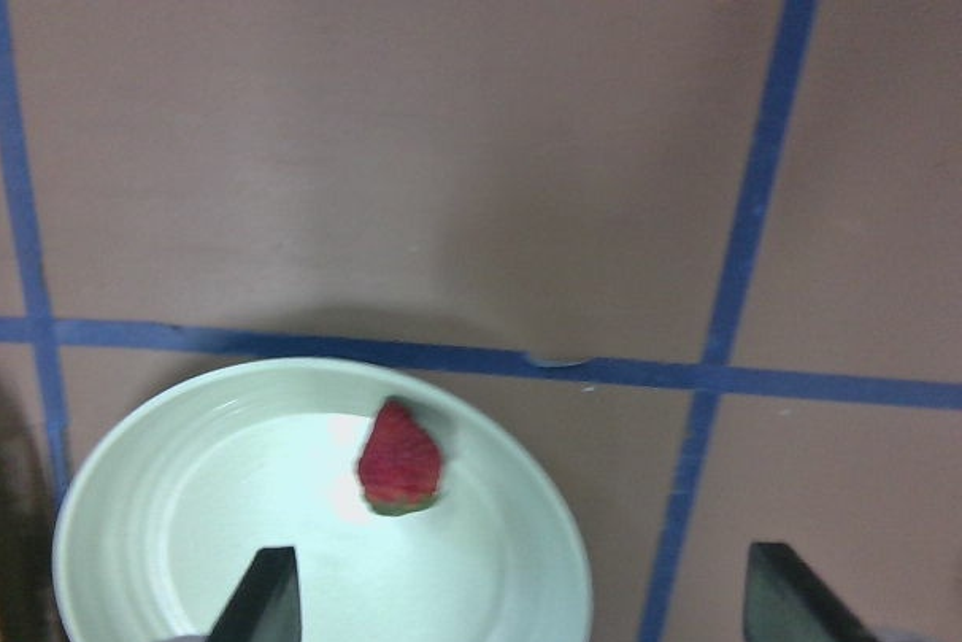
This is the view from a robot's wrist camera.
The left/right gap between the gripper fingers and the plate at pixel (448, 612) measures 0.021 m left.
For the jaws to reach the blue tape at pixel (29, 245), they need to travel 0.163 m left, 0.063 m up and 0.105 m forward.
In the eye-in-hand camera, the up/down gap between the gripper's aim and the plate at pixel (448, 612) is 0.078 m down.
